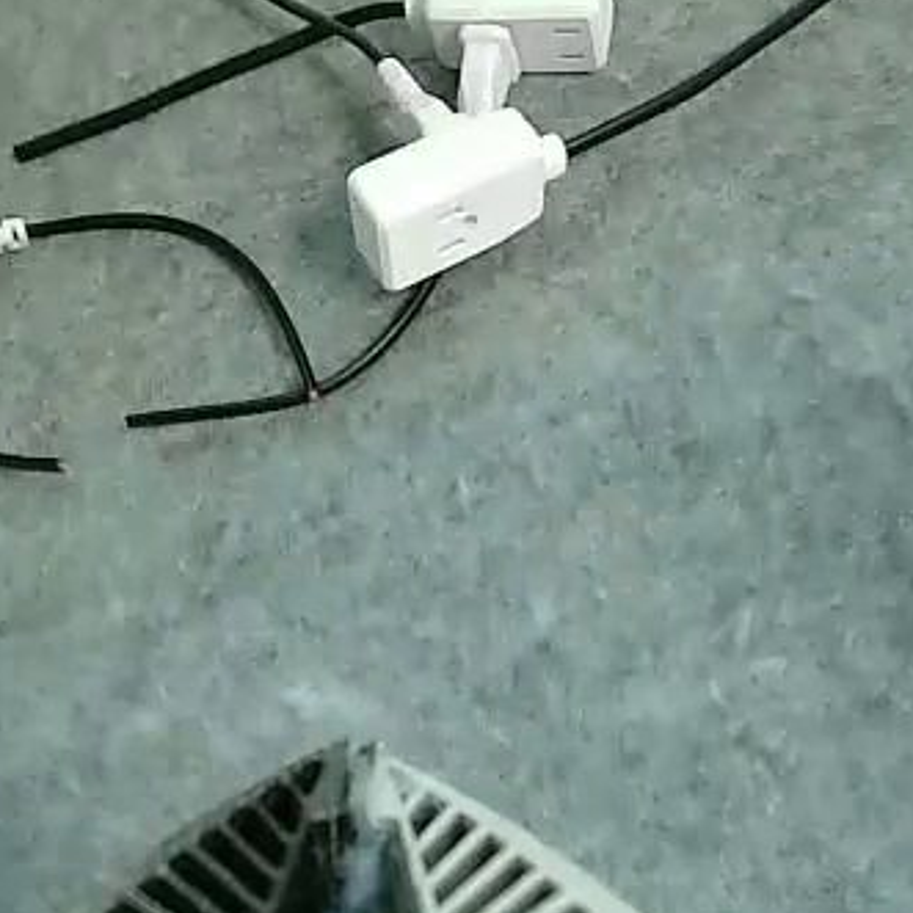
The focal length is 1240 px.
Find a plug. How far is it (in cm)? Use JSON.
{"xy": [456, 191], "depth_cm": 30.5}
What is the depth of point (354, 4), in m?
0.375
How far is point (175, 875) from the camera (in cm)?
10.7
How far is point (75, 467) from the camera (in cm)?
34.4
